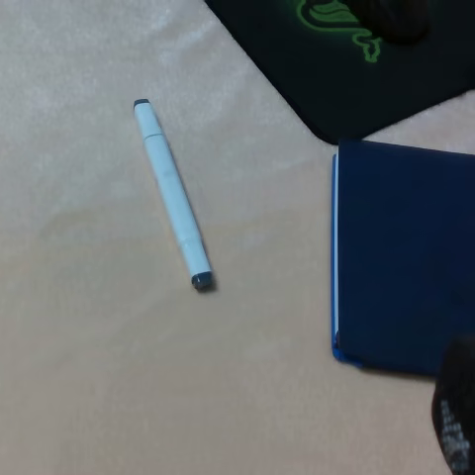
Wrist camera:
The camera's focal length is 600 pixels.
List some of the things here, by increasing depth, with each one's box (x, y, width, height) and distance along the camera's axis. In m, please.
- dark blue notebook: [332, 142, 143, 233], 0.374 m
- white marker pen: [134, 99, 79, 192], 0.388 m
- black mouse pad: [206, 0, 269, 143], 0.475 m

